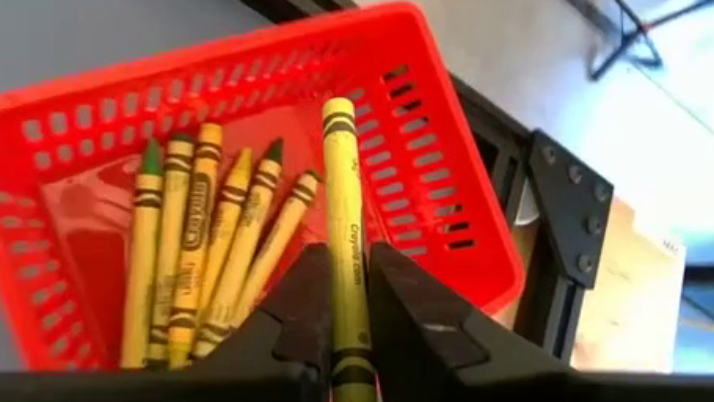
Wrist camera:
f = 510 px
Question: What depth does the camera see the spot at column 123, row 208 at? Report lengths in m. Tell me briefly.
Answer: From the viewpoint of this photo, the spot at column 123, row 208 is 0.177 m away.

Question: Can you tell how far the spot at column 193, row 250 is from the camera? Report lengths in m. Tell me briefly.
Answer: In this image, the depth of the spot at column 193, row 250 is roughly 0.174 m.

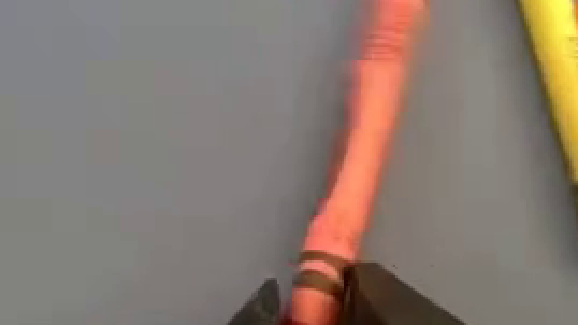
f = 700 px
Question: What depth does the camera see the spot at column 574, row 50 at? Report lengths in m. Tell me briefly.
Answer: From the viewpoint of this photo, the spot at column 574, row 50 is 0.129 m away.

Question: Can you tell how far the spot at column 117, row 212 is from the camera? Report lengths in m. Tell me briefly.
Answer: In this image, the depth of the spot at column 117, row 212 is roughly 0.116 m.

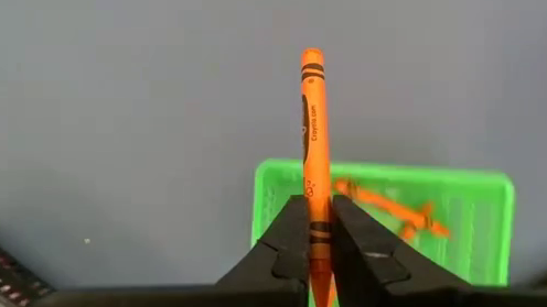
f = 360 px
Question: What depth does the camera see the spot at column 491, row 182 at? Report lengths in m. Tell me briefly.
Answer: From the viewpoint of this photo, the spot at column 491, row 182 is 0.208 m away.

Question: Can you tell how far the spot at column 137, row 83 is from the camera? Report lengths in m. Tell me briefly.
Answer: In this image, the depth of the spot at column 137, row 83 is roughly 0.256 m.

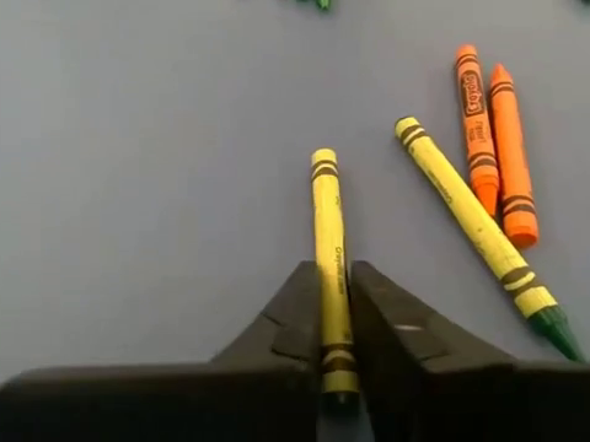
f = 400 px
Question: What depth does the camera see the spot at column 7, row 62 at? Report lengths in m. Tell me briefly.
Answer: From the viewpoint of this photo, the spot at column 7, row 62 is 0.171 m away.

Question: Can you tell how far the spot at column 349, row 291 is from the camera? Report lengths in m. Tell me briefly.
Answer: In this image, the depth of the spot at column 349, row 291 is roughly 0.098 m.

